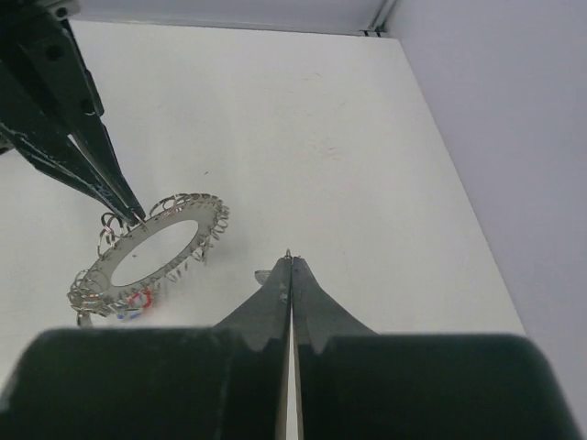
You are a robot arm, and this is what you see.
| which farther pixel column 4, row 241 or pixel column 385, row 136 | Pixel column 385, row 136. |
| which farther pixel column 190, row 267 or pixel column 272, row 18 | Pixel column 272, row 18. |
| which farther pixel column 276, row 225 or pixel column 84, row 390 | Pixel column 276, row 225. |
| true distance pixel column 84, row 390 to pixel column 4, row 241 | 19.2 in. |
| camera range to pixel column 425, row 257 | 21.5 in. |
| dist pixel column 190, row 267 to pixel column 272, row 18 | 21.6 in. |
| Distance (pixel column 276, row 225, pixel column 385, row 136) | 10.6 in. |
